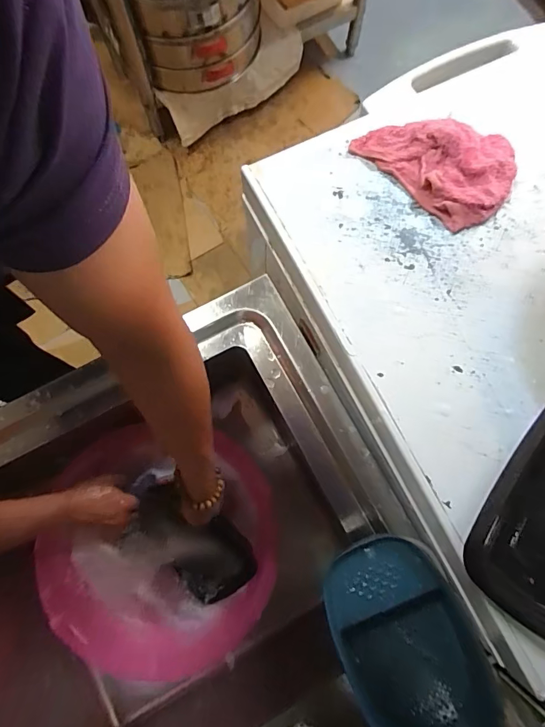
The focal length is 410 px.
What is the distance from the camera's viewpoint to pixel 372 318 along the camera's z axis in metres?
0.477

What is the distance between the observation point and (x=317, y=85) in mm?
1697

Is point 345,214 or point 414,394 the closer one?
point 414,394

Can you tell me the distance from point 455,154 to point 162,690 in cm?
92.1

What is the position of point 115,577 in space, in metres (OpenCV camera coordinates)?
(-0.257, 0.351, 0.676)

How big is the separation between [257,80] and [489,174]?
139.6 cm

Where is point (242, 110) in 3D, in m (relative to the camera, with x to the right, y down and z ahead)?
(-0.114, -0.973, 1.590)

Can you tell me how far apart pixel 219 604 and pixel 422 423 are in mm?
439

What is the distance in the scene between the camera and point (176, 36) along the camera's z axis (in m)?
1.238

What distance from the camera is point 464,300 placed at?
19.01 inches

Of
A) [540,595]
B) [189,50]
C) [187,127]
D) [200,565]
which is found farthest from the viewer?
[187,127]

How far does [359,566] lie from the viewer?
0.448m

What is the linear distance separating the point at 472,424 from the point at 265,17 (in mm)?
1635

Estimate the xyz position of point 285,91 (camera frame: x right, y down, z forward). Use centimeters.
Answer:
(5.3, -110.1, 167.5)

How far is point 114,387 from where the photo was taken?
548mm

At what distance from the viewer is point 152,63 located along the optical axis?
4.294 feet

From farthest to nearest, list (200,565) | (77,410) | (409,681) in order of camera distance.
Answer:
1. (200,565)
2. (77,410)
3. (409,681)

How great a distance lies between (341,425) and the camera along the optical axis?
21.06 inches

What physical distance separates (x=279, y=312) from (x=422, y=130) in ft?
0.947

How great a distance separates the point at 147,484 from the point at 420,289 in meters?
0.514

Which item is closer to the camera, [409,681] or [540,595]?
[540,595]

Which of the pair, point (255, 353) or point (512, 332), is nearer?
point (512, 332)

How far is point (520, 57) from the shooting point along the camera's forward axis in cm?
58.0
